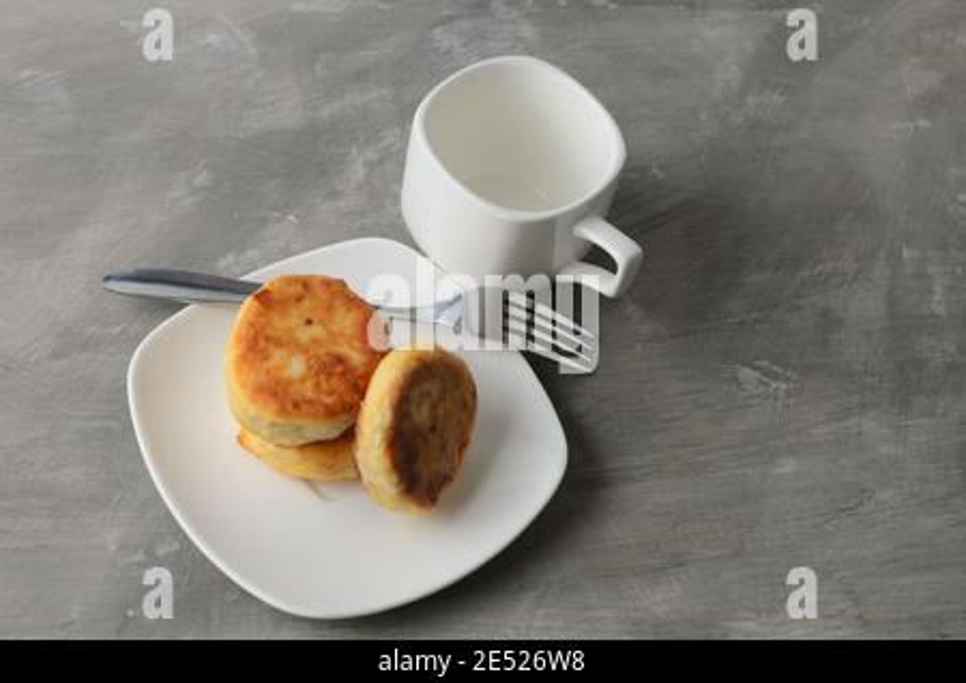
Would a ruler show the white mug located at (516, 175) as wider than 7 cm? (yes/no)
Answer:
Yes.
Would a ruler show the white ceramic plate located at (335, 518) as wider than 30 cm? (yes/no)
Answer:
No.
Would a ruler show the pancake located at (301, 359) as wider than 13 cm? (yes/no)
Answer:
No.
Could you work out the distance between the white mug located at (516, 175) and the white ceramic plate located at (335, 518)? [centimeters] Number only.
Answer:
17.3
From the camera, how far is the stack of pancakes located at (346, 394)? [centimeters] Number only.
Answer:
71.2
